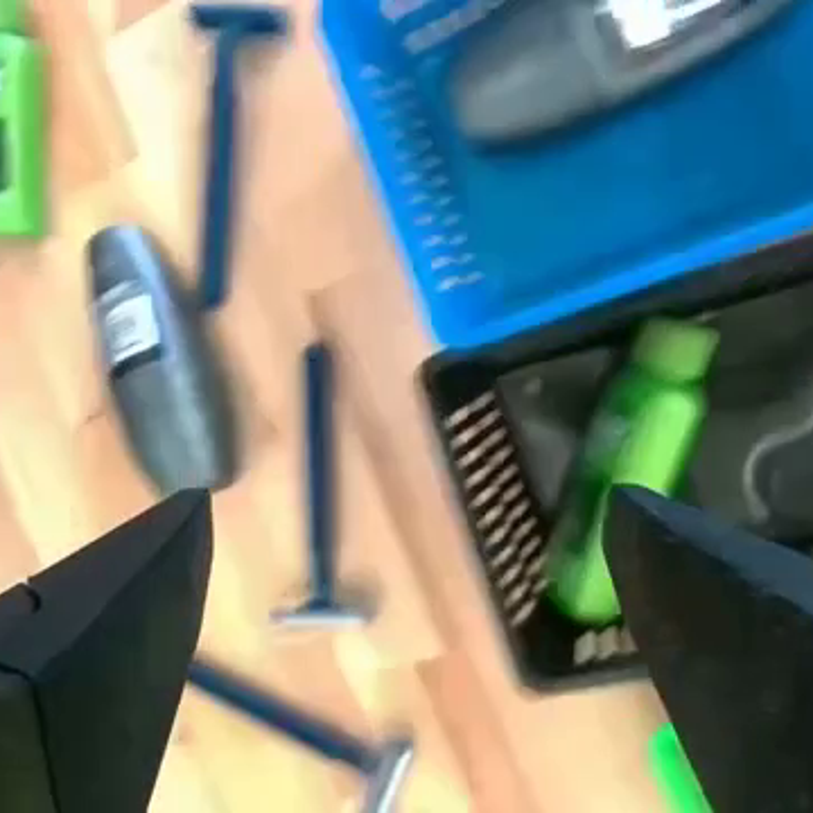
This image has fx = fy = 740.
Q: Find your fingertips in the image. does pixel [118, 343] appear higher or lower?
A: higher
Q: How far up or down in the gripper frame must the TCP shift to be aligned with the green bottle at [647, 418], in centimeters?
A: 2.7 cm down
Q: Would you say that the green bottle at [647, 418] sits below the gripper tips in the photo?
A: no
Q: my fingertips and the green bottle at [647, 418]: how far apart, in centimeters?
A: 14.0 cm
